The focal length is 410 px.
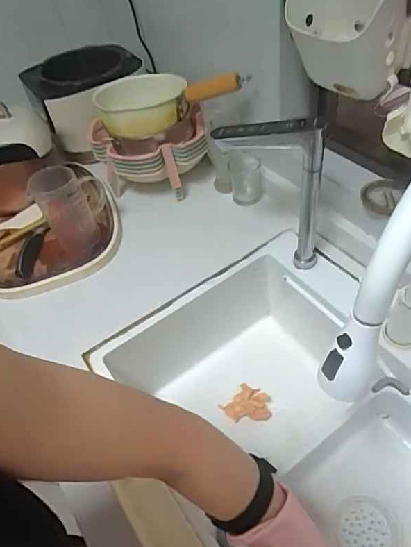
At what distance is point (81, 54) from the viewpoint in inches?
41.15

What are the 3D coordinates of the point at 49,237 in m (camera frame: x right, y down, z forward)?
(-0.308, -0.070, 0.849)

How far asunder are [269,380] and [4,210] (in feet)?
2.24

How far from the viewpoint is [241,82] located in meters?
0.73

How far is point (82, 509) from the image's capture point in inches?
20.18

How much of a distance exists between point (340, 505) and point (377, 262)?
0.47m

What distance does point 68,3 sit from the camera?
43.21 inches

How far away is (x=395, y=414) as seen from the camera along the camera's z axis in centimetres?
65.0

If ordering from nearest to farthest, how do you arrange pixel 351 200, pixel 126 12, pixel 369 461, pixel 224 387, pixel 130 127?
pixel 369 461 < pixel 351 200 < pixel 130 127 < pixel 224 387 < pixel 126 12

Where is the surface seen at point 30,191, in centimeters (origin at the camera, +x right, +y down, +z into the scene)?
(-29.8, -14.1, 74.0)

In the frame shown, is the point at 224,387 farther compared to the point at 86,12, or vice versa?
the point at 86,12

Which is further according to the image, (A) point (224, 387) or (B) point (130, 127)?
(A) point (224, 387)

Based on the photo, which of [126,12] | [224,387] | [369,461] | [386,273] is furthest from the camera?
[126,12]

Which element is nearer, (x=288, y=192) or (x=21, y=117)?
(x=288, y=192)

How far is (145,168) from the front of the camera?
881 mm

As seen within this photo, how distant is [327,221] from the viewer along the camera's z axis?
2.479 ft

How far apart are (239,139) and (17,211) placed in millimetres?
552

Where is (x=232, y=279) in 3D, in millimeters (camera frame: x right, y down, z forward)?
(53, 12, 763)

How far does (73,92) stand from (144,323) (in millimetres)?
557

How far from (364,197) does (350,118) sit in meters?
0.21

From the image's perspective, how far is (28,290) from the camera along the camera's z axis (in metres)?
0.78

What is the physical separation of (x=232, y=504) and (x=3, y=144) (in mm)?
733

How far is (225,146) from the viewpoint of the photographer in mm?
628
